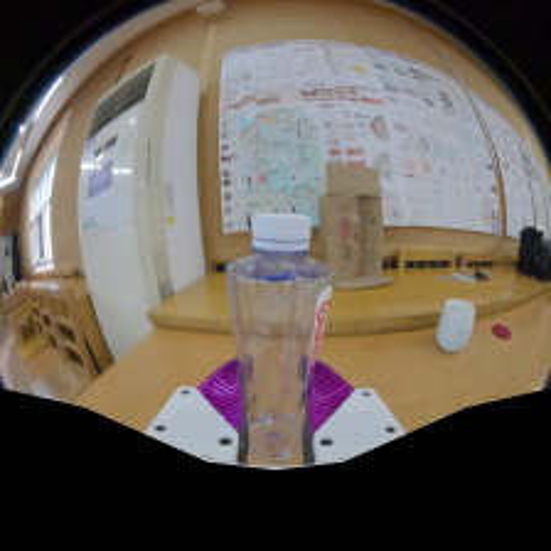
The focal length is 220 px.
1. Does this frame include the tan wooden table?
yep
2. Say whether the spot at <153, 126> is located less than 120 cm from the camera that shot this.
yep
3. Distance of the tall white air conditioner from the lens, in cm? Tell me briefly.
The estimated depth of the tall white air conditioner from the camera is 56.5 cm.
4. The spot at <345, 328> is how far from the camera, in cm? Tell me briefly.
The camera is separated from the spot at <345, 328> by 47.2 cm.
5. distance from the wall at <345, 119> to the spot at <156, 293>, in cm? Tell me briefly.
The 3D distance between the wall at <345, 119> and the spot at <156, 293> comes to 106.0 cm.
